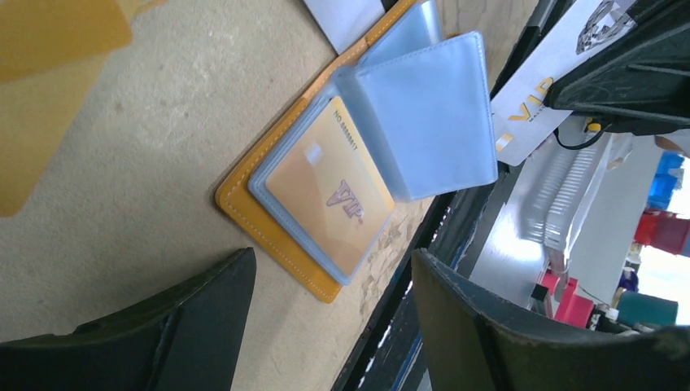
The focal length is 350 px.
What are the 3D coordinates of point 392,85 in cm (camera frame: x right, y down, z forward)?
(1.9, -5.2, 16.1)

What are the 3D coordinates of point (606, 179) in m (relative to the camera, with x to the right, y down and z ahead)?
(1.755, -0.130, 2.368)

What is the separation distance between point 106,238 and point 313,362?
0.15 metres

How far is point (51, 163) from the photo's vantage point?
9.5 centimetres

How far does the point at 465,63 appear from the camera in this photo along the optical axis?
0.497 feet

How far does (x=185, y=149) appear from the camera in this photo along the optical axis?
0.12m

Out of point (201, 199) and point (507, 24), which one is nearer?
point (201, 199)

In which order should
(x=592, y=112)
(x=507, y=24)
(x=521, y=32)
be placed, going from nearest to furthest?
(x=592, y=112) < (x=507, y=24) < (x=521, y=32)

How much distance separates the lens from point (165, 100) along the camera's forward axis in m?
0.11

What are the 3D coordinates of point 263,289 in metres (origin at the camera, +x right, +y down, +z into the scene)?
(-0.041, 0.043, 0.166)

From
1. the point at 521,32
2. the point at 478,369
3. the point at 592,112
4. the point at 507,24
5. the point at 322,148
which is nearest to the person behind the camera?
the point at 478,369

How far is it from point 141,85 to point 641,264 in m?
3.00

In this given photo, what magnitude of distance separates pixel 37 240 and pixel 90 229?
0.01 meters

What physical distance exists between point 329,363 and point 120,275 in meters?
0.15

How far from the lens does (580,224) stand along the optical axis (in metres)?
0.65

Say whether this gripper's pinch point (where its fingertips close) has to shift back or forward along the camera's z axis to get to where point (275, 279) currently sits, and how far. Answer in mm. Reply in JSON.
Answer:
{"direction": "forward", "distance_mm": 22}

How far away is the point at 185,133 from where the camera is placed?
0.394ft

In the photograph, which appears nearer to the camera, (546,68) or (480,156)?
(546,68)

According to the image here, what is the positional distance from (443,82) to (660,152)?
299.3cm

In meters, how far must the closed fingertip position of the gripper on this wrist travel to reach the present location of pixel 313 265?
0.03

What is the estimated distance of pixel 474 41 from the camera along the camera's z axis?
0.14 meters

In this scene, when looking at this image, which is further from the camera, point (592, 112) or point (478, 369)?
point (592, 112)

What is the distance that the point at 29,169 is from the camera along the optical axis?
0.252ft

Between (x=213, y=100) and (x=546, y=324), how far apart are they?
0.396 ft

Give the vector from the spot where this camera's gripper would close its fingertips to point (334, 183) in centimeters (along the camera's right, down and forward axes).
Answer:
(0.0, -3.1, 2.1)

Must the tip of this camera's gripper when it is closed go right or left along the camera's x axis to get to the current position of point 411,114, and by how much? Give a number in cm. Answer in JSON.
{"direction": "right", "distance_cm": 3.8}

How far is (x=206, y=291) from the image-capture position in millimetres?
96
